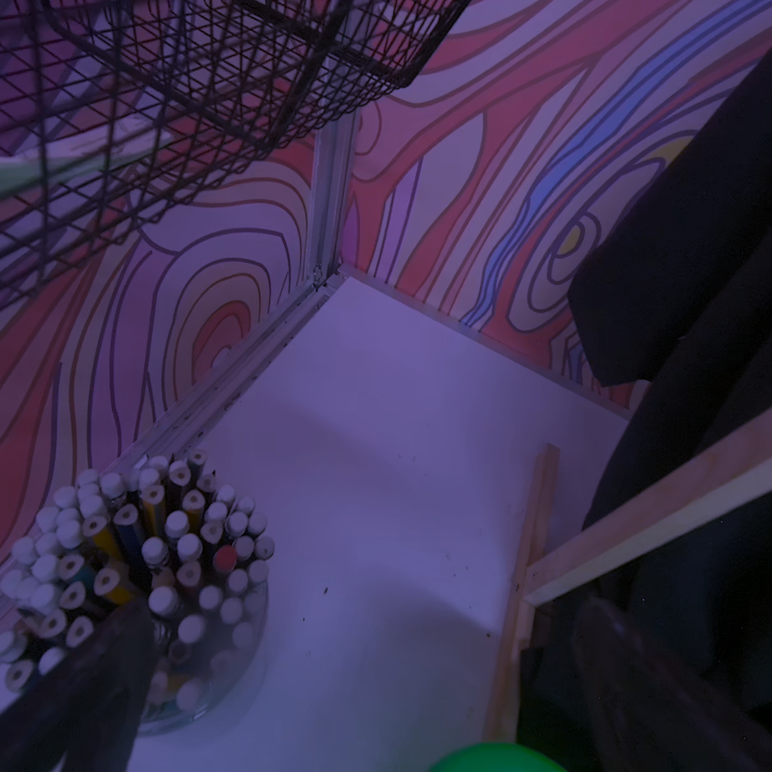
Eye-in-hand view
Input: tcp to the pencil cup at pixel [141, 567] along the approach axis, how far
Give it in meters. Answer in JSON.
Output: {"result_m": 0.038}
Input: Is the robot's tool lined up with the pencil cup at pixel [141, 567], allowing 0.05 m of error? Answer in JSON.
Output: {"result": false}
